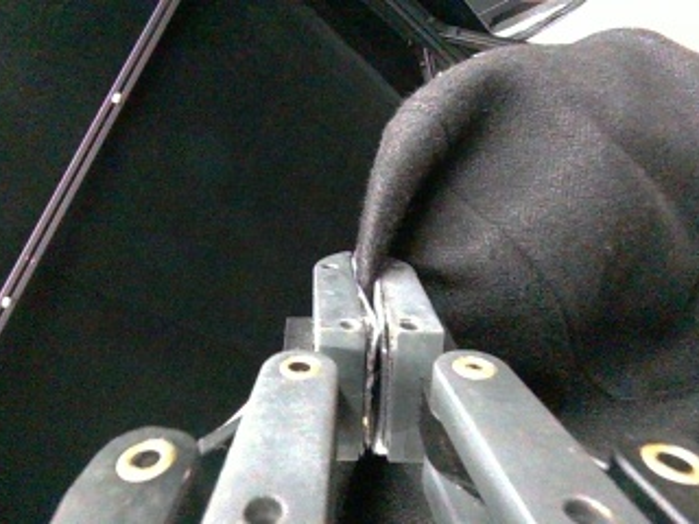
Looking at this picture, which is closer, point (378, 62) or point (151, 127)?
point (151, 127)

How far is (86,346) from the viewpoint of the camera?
1.160 metres

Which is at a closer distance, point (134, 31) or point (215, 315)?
point (134, 31)

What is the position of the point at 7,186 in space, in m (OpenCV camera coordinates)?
(-0.779, -0.172, 1.025)

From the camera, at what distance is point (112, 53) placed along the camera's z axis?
3.694 ft

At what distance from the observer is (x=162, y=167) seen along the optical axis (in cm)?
122.9

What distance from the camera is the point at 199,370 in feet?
4.370

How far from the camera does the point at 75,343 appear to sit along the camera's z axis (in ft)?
3.754

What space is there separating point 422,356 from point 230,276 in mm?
1326

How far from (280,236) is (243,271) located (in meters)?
0.157

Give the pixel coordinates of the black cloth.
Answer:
(555,208)

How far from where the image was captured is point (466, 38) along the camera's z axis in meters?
1.492

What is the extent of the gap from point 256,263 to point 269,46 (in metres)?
0.636

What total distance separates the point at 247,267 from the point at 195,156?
34.8cm

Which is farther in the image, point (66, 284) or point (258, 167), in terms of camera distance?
point (258, 167)

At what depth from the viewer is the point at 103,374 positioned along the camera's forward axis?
1190mm

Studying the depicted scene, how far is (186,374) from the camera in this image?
1312 millimetres

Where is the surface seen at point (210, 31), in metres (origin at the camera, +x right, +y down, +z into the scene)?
(-0.382, -0.633, 1.274)
